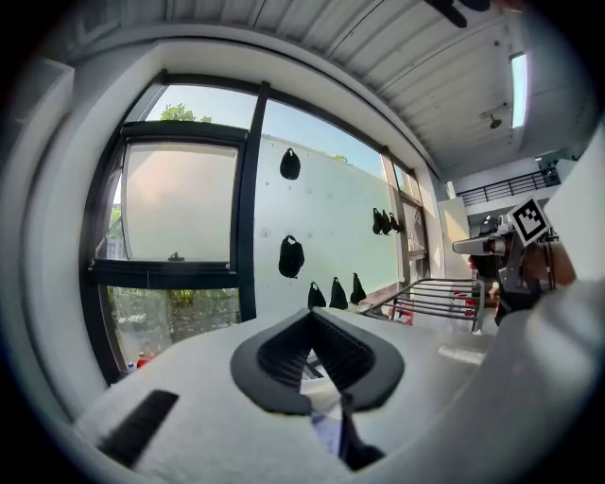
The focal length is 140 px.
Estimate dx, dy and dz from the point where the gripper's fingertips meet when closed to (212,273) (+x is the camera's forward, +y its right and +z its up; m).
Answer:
(0.471, -0.466, -0.107)

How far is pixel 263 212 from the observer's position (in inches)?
31.71

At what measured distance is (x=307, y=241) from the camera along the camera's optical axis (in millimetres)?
932

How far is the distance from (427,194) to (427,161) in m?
0.685

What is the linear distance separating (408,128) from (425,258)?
6.563 feet

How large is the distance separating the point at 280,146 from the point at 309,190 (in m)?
0.386

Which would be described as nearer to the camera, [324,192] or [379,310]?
[379,310]

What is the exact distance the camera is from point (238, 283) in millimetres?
611

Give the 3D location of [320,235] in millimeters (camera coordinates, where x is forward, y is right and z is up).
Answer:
(992, 73, 25)

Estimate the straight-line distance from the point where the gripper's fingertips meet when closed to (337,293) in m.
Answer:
0.954

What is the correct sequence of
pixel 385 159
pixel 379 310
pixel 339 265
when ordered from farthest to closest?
pixel 385 159
pixel 339 265
pixel 379 310

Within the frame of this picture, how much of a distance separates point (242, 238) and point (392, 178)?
184.9 cm

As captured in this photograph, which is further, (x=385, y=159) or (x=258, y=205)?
(x=385, y=159)

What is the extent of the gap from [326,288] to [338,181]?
2.879ft

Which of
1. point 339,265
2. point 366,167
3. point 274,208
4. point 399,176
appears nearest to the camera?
point 274,208

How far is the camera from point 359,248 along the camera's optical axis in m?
1.189

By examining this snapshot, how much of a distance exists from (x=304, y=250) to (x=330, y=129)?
1.266 m

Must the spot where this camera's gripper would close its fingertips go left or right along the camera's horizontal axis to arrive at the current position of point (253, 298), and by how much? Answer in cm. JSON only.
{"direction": "left", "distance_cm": 27.9}

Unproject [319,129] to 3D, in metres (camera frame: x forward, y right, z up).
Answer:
(1.157, 0.079, 1.034)

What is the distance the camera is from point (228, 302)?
2.080 ft

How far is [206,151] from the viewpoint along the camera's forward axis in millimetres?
688

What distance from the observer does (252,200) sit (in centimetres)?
68.9

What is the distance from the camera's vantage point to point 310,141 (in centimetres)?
107.6

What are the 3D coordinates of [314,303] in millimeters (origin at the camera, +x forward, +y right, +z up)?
(872, 24, -415)

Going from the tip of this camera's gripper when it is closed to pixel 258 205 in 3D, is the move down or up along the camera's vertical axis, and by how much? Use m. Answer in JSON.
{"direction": "up", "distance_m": 0.251}

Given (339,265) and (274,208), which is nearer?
(274,208)

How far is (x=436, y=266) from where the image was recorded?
1830mm
